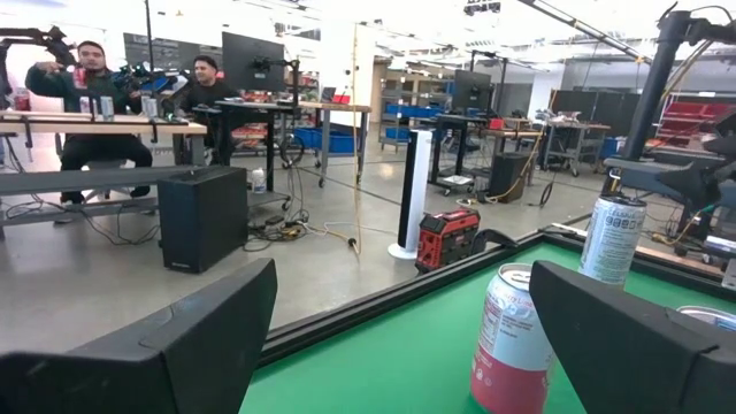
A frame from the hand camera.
Question: Need to know the nearer one: the spot at pixel column 605, row 68 or the spot at pixel column 515, row 240.
Answer: The spot at pixel column 515, row 240.

Question: Depth of the spot at pixel column 646, row 22 from the viewer?
Answer: About 4.44 m.

Question: What's the camera's distance to the spot at pixel column 316, row 299?
Answer: About 1.84 m.

